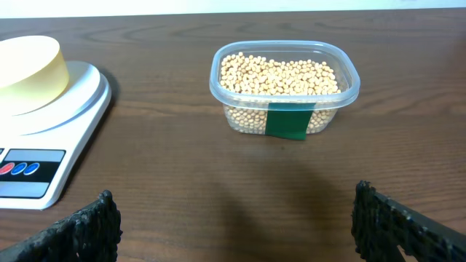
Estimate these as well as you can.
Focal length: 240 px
the white scale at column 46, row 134 along-axis distance ahead of gripper: 173 mm.
the white scale lateral offset relative to the gripper: Left by 217 mm.
